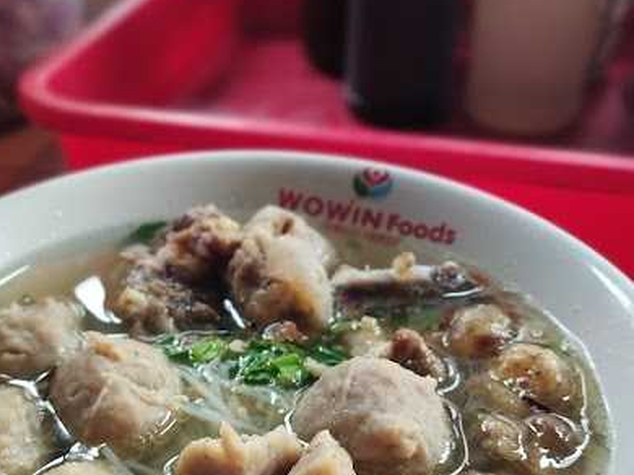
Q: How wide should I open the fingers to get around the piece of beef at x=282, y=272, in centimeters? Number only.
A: 2.7
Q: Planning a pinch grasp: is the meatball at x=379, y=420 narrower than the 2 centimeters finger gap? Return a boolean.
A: False
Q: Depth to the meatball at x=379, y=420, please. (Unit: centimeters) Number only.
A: 33.8
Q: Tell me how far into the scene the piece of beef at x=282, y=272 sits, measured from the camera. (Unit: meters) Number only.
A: 0.389
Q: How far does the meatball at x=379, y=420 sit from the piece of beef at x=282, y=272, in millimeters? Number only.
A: 62
